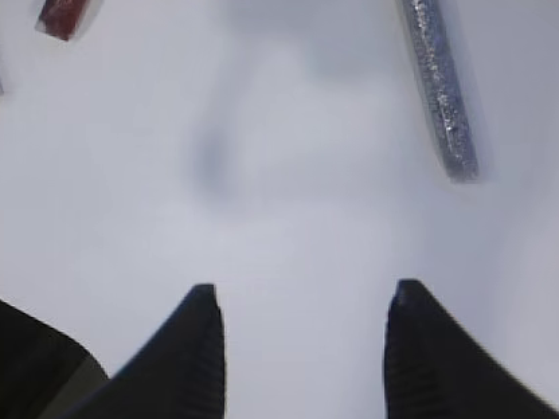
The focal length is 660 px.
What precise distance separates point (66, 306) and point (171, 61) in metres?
0.123

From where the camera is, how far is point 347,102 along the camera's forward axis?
0.284 metres

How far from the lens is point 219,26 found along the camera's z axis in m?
0.279

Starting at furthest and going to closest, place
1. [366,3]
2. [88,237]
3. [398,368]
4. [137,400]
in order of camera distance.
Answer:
[88,237]
[366,3]
[398,368]
[137,400]

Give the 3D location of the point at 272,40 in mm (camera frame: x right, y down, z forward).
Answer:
(-3, -72, 279)

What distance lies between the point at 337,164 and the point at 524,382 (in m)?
0.134

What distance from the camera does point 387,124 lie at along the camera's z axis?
0.285m

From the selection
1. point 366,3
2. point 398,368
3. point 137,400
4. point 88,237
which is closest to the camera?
point 137,400

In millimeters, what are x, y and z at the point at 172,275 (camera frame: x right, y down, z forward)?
(-49, 30, 307)

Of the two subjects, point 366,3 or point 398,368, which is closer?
point 398,368

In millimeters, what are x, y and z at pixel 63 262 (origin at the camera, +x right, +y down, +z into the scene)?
(-98, 24, 308)

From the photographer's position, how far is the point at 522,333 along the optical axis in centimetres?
30.4

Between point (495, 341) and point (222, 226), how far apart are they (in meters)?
0.136

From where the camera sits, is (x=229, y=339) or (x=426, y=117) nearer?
(x=426, y=117)

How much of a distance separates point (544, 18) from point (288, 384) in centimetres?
20.1

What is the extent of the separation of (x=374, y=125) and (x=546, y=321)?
0.394 ft

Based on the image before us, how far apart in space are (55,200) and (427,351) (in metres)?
0.243

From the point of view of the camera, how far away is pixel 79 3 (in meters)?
0.272

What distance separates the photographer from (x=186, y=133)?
29.1 centimetres

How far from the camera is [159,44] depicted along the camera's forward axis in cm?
28.3

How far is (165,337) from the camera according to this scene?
0.321 ft

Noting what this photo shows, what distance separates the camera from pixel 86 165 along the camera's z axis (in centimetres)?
29.7
